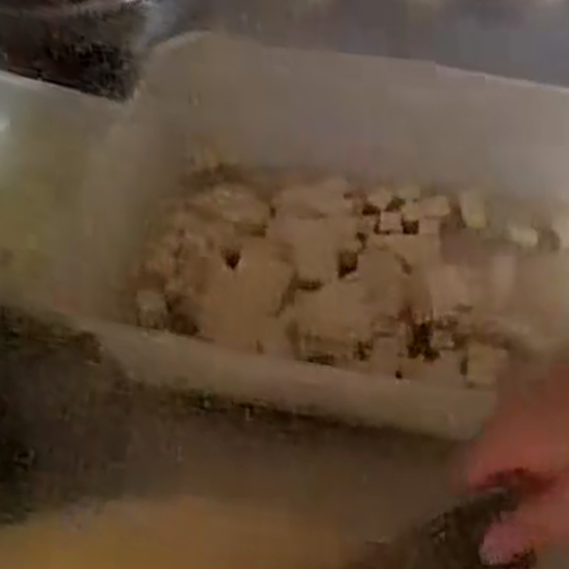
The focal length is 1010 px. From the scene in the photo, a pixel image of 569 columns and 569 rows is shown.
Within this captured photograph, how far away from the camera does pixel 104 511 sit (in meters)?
0.644

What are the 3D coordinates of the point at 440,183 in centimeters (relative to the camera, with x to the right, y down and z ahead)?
(12.7, -8.2, 81.3)

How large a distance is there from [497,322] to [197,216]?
24.4cm

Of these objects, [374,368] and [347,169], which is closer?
[374,368]

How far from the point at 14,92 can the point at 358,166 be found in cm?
26.8

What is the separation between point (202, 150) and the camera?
0.810 m

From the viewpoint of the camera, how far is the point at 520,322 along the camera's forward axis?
2.346 feet

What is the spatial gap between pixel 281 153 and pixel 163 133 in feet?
0.301

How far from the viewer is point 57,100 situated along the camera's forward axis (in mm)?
818

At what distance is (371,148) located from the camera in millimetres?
799

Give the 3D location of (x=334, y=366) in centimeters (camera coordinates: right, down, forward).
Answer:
(3.5, 5.6, 69.3)

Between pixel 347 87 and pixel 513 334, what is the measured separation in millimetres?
223

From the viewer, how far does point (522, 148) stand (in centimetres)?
78.5

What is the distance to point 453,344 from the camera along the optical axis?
0.705 metres

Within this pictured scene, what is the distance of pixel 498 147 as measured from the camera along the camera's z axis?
78.7 cm

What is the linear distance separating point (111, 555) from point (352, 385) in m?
0.190

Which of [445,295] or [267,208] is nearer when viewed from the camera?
[445,295]

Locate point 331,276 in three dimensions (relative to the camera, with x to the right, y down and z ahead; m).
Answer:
(0.035, -0.006, 0.723)

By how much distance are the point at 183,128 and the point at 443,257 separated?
224 millimetres

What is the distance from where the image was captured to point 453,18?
1.149 meters

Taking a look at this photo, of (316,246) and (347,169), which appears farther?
(347,169)
